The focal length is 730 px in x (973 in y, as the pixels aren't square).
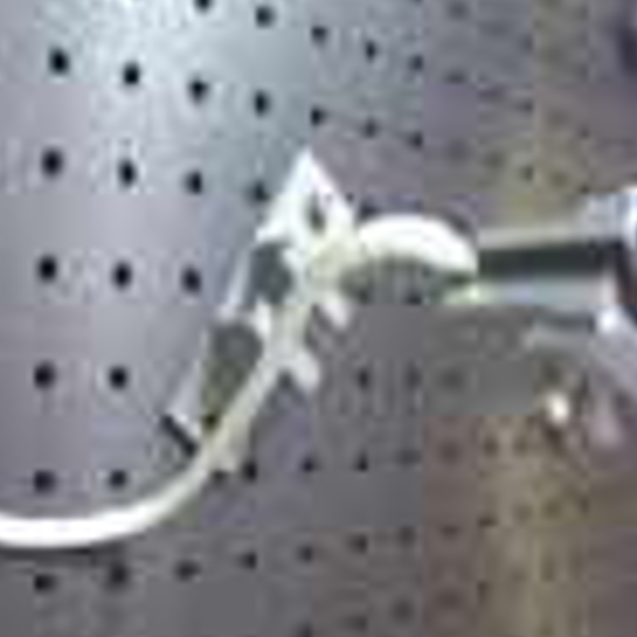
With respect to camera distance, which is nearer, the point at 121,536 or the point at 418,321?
the point at 121,536

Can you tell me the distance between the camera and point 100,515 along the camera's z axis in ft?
0.712

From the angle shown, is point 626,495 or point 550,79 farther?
point 626,495

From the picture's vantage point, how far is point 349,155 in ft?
0.897

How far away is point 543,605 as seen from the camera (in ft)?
1.137

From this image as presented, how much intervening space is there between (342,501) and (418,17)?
6.01 inches

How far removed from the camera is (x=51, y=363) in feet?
0.690

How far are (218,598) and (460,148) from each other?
0.174m

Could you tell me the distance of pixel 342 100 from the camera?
0.271m

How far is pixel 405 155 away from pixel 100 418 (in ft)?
0.474

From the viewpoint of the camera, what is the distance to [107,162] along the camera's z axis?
0.219m

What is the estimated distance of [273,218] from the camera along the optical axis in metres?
0.250

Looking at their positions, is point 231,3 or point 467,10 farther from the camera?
point 467,10

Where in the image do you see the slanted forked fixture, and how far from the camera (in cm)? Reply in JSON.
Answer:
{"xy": [301, 370], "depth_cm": 22.7}

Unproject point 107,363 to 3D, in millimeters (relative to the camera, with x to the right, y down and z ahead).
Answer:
(-65, 11, 220)

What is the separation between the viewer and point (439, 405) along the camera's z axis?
301 mm

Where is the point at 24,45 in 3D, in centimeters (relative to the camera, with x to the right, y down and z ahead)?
(-8.9, -6.2, 20.2)
